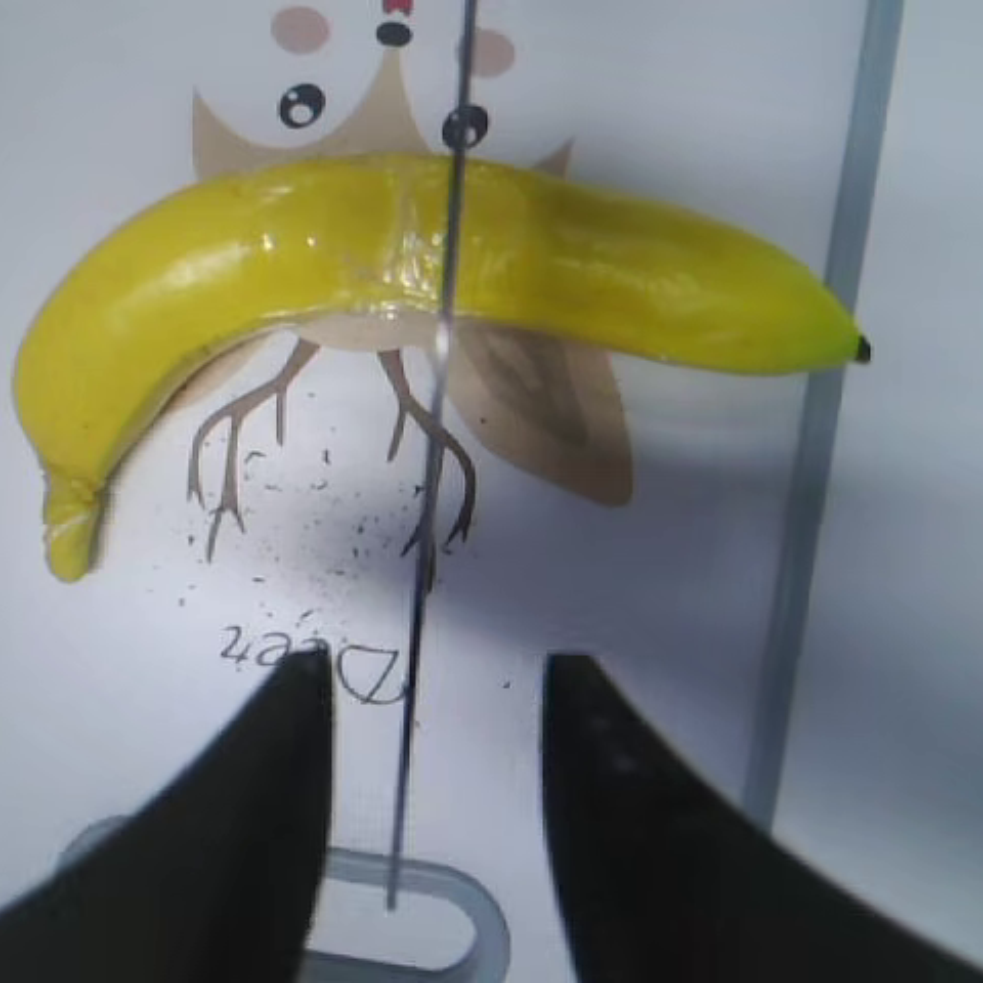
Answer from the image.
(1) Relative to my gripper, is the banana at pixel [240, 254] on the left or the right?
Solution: Left, that's it.
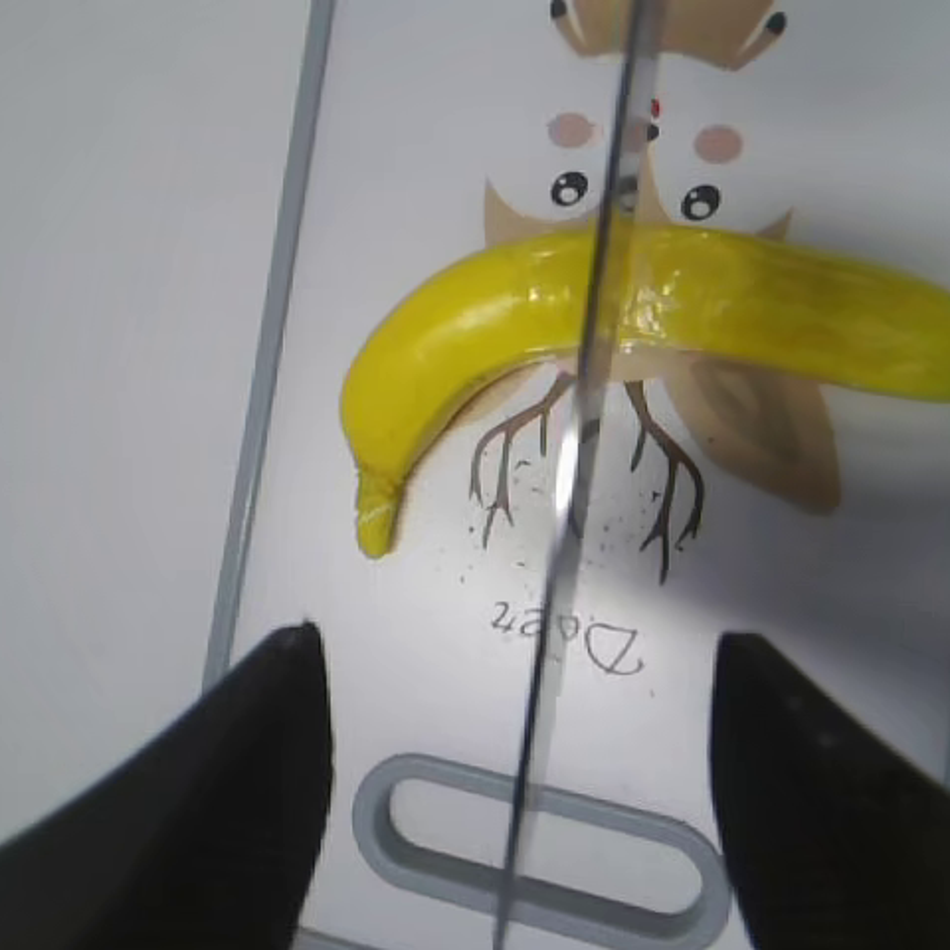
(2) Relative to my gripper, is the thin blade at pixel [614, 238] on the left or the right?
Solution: Right, that's it.
